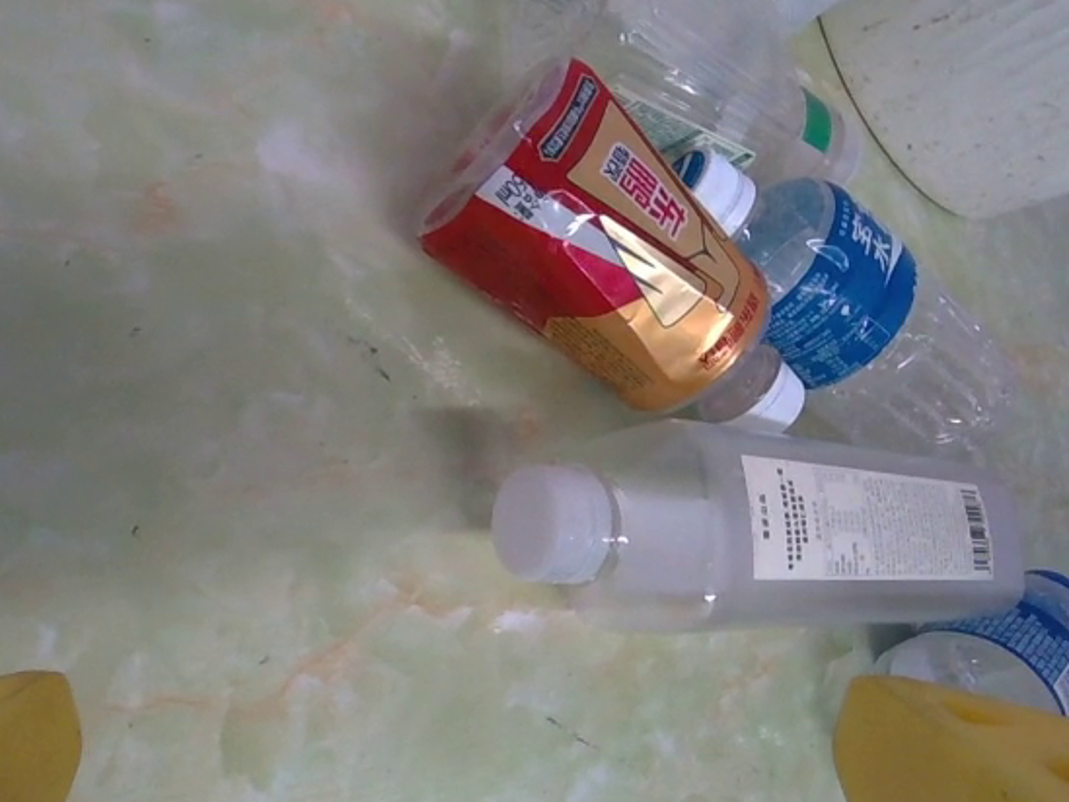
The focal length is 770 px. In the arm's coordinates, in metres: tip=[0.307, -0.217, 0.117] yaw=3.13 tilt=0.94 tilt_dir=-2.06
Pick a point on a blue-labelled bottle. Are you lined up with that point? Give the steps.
Blue-labelled bottle: pixel (902, 372)
Where the gripper would land if lowered straight down: (224, 657)
Gap right in the image ≈ 0.217 m
Gap up in the image ≈ 0.100 m
Image right, in the arm's axes = (cos(yaw), sin(yaw)) = (cos(3.13), sin(3.13)) = (-1.000, 0.012)
Image up, in the arm's axes = (-sin(yaw), cos(yaw)) = (-0.012, -1.000)
Move = gap right * image right + gap up * image up = 0.217 * (-1.000, 0.012) + 0.100 * (-0.012, -1.000) = (-0.218, -0.097) m
Goal = tip + move = (0.307, -0.217) + (-0.218, -0.097) = (0.089, -0.314) m
Length of the move = sqrt((-0.218)^2 + (-0.097)^2) = 0.239 m
Lined up (within 0.02 m)? 0.239 >= 0.02, so no
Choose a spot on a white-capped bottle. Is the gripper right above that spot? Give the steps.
White-capped bottle: pixel (682, 524)
Where the gripper would land if lowered straight down: (224, 657)
Gap right in the image ≈ 0.098 m
Gap up in the image ≈ 0.034 m
Image right, in the arm's axes = (cos(yaw), sin(yaw)) = (cos(3.13), sin(3.13)) = (-1.000, 0.012)
Image up, in the arm's axes = (-sin(yaw), cos(yaw)) = (-0.012, -1.000)
Move = gap right * image right + gap up * image up = 0.098 * (-1.000, 0.012) + 0.034 * (-0.012, -1.000) = (-0.098, -0.033) m
Goal = tip + move = (0.307, -0.217) + (-0.098, -0.033) = (0.209, -0.250) m
Length of the move = sqrt((-0.098)^2 + (-0.033)^2) = 0.103 m
Lined up (within 0.02 m)? 0.103 >= 0.02, so no
